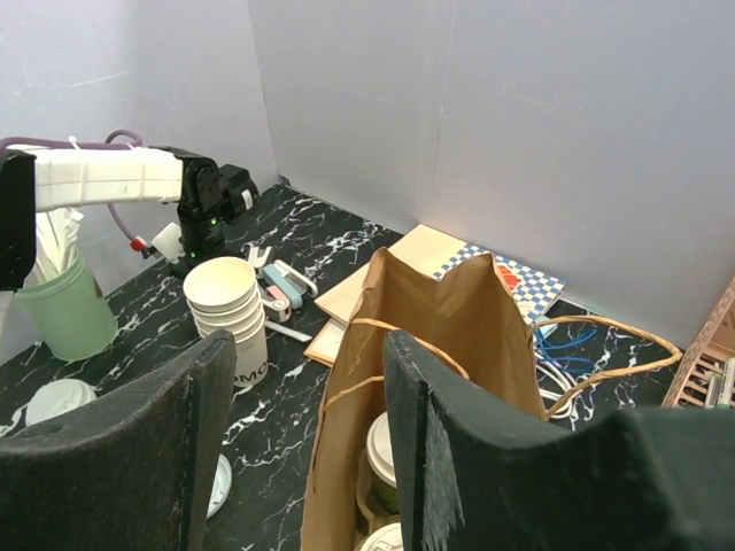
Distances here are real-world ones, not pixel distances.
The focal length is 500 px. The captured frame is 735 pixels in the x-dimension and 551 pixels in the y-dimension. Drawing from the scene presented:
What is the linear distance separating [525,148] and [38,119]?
2.312ft

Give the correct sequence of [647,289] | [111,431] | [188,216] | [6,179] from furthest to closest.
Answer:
[647,289]
[188,216]
[6,179]
[111,431]

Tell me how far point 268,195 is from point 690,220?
2.471ft

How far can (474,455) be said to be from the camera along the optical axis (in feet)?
0.203

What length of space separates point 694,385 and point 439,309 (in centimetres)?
45.6

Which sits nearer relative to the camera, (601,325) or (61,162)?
(61,162)

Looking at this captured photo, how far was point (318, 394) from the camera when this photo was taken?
0.685 m

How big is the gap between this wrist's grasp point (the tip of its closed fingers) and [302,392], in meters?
0.563

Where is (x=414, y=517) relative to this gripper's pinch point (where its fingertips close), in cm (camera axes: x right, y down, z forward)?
(2.8, 2.8, -5.1)

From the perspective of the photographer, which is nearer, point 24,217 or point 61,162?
point 24,217

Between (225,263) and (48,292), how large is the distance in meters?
0.260

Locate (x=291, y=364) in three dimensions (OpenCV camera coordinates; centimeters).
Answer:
(-11.3, 13.1, 72.4)

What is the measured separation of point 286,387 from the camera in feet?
2.278

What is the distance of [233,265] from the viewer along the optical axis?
0.622 m

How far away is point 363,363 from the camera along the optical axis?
0.385 metres

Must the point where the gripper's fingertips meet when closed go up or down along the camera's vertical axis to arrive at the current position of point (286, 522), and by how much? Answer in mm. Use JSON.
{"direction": "down", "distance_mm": 262}

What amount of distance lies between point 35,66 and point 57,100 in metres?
0.053

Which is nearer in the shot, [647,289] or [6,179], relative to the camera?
[6,179]

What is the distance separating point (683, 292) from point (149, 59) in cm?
87.5

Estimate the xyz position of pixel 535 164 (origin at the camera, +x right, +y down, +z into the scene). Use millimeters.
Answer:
(241, -160, 739)

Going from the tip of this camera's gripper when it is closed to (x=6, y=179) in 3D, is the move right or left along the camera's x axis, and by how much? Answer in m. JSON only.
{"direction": "left", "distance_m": 0.289}

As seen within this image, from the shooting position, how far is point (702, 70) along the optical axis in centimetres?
56.4

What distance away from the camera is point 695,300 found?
2.317 feet

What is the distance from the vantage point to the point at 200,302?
570 mm

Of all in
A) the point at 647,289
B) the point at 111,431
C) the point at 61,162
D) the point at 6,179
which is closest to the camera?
the point at 111,431

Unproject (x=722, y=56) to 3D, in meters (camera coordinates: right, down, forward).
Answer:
(0.371, -0.229, 0.548)

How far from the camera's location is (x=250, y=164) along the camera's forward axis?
3.474 feet
